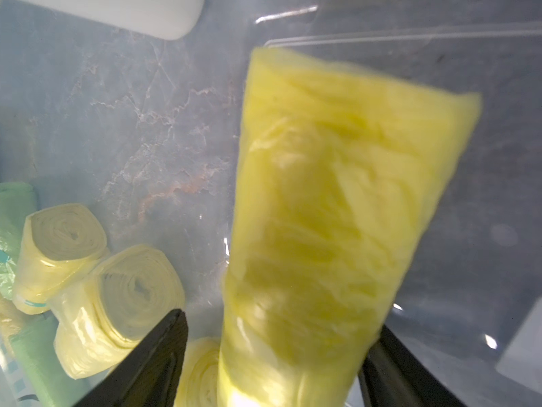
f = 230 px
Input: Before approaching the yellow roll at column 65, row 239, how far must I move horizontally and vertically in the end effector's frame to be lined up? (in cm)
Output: 16.2 centimeters to the left; 2.1 centimeters down
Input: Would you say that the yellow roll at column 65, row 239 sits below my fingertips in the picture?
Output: no
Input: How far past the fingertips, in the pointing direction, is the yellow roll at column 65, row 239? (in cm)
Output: 8.4 centimeters
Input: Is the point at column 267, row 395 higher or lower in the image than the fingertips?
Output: lower
